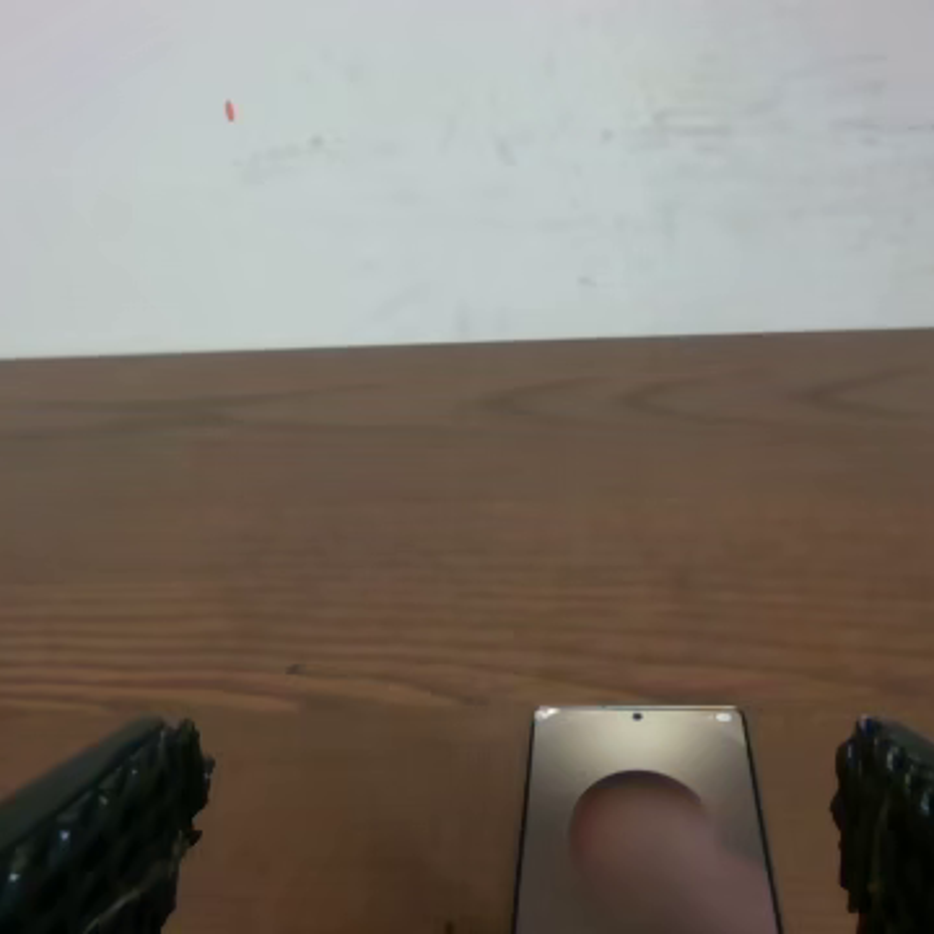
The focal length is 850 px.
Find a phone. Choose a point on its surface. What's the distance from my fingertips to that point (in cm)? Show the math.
Where the fingertips would meet: pixel (512, 766), depth ≈ 9.5 cm
Phone: pixel (644, 841), depth ≈ 25.9 cm
Forward = object depth - fingertip depth = 25.9 - 9.5 = 16.4 cm
Right of the fingertips ≈ 3.9 cm
Down from the fingertips ≈ 8.2 cm
Straight-line distance = √(forward² + right² + down²) = √(16.4² + 3.9² + 8.2²) = 18.7 cm
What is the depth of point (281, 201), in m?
0.568
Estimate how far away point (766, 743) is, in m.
0.300
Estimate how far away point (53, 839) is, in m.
0.069
